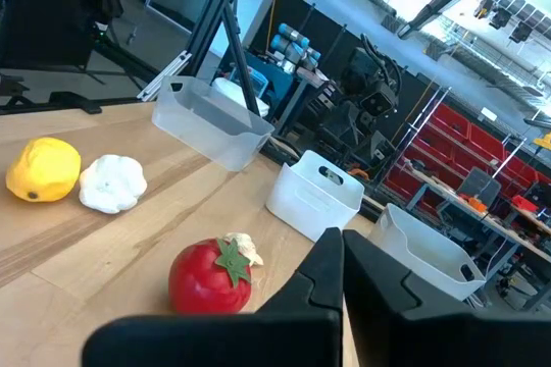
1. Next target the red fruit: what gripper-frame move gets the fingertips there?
Left: 88 millimetres; down: 97 millimetres; forward: 122 millimetres
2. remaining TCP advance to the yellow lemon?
Approx. 170 millimetres
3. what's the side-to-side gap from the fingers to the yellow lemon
Left: 236 millimetres
